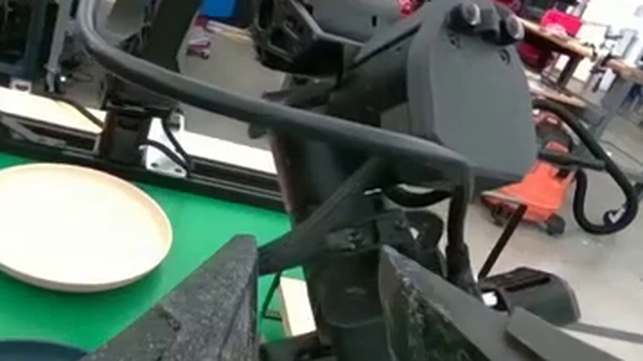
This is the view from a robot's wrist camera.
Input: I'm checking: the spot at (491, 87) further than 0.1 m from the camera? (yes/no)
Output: yes
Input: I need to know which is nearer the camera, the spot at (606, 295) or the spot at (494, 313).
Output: the spot at (494, 313)
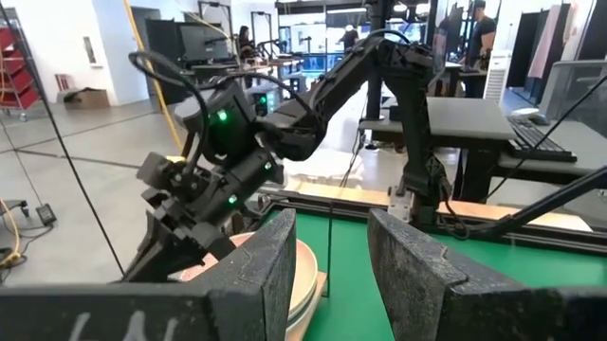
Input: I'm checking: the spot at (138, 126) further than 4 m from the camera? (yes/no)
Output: yes
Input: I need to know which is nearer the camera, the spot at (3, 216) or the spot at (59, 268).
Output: the spot at (59, 268)
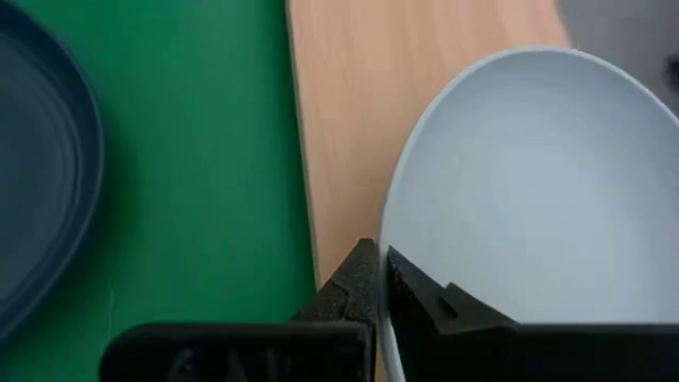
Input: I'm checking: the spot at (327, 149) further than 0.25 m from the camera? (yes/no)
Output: no
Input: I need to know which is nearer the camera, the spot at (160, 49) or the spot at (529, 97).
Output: the spot at (529, 97)
